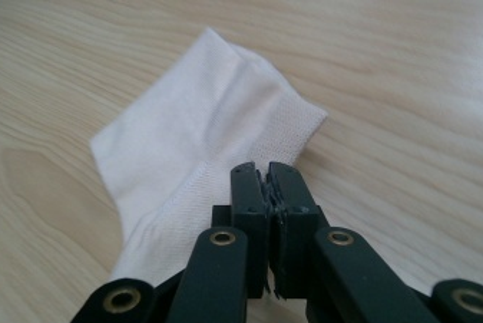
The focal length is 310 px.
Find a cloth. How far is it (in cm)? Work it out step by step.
Position in the image: (221, 116)
Edge pixels: (121, 220), (276, 69)
Span in the image = √((276 - 121)² + (220 - 69)²) = 216 px
Physical span ≈ 10.0 cm
Distance from the camera = focal length · physical span / span in the image = 310 · 10.0 / 216 = 14.4 cm
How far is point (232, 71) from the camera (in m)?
0.153
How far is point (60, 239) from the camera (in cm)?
13.3
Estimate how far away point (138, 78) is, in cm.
17.9
